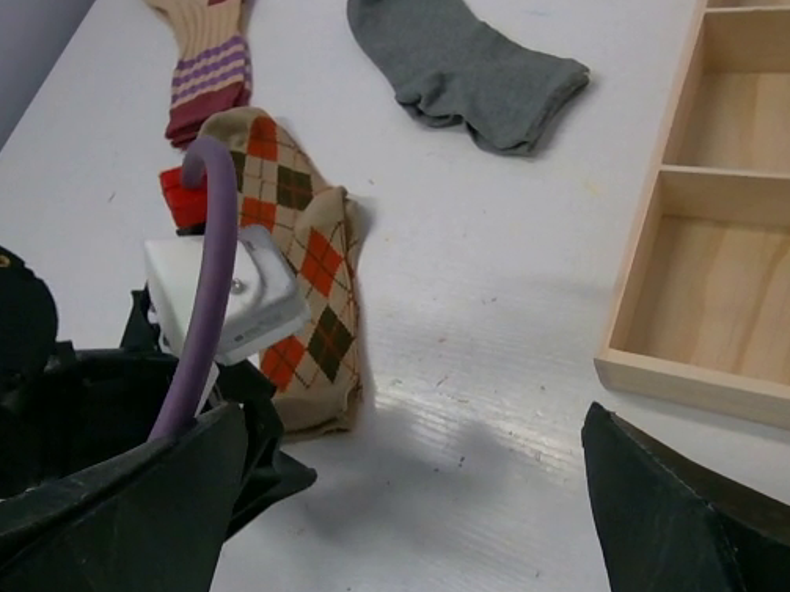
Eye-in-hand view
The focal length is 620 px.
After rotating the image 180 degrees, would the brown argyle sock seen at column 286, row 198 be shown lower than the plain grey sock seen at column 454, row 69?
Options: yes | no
no

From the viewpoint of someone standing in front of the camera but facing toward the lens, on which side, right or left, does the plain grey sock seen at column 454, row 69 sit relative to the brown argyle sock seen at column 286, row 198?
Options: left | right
left

